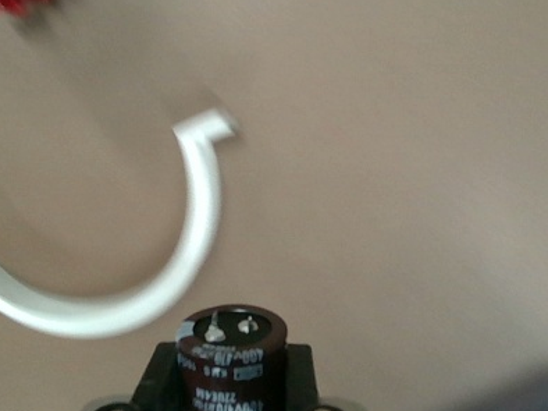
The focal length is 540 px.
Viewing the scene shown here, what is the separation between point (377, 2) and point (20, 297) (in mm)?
263

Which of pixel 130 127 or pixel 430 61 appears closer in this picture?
pixel 430 61

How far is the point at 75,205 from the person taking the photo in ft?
1.03

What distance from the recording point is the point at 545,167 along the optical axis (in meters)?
0.29

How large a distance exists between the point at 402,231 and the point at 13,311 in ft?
0.74

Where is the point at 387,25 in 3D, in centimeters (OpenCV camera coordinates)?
(5.9, -9.3, 27.7)

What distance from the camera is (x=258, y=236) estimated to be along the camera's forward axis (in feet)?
1.02

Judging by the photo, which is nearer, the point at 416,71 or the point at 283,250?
the point at 416,71

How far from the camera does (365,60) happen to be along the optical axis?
28.2 centimetres

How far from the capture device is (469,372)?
32.1 cm

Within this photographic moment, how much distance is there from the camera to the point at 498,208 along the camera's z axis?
0.30 m

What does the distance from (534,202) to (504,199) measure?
0.053 ft

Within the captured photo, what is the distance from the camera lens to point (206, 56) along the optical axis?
0.944 ft

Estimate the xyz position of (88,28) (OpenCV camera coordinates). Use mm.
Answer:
(-101, -96, 289)

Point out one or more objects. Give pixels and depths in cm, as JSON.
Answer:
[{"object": "white curved bracket", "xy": [95, 303], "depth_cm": 32.7}, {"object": "electrolytic capacitor", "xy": [230, 388], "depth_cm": 13.6}]

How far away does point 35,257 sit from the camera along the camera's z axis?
32.5cm

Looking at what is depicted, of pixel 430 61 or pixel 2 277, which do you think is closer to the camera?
pixel 430 61

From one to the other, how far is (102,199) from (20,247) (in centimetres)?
6.2
